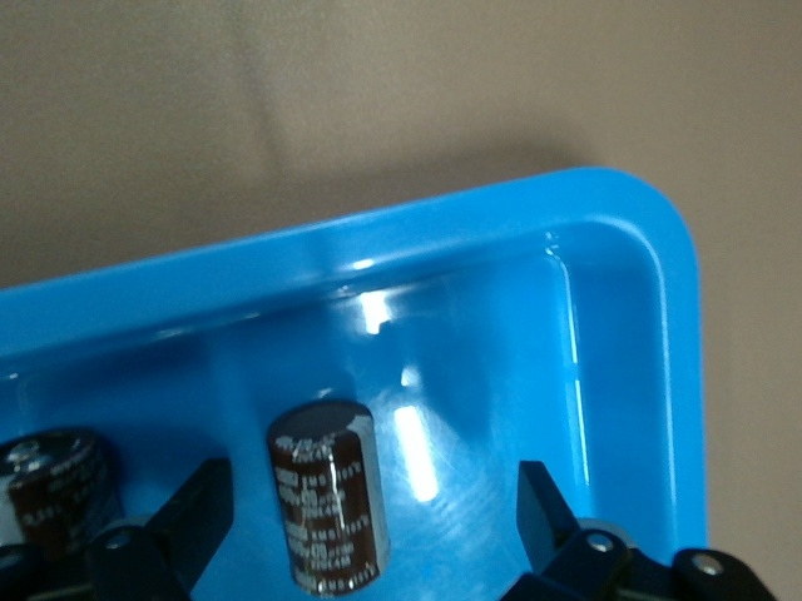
**Question:** fingers to the dark brown capacitor how far
1: 0.095 metres 2: 0.030 metres 3: 0.044 metres 4: 0.065 metres
**Answer:** 3

**Question:** Measure how far the tray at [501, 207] sits above or below the gripper's centerline in the wrist view.
1: down: 0.090 metres 2: up: 0.090 metres
**Answer:** 2

**Question:** If the gripper were to line up with the tray, would it shift left or right?
1: left 2: right
**Answer:** 2

**Question:** Guess how far the tray is from the lens.
1: 0.242 metres 2: 0.349 metres 3: 0.168 metres 4: 0.116 metres
**Answer:** 4

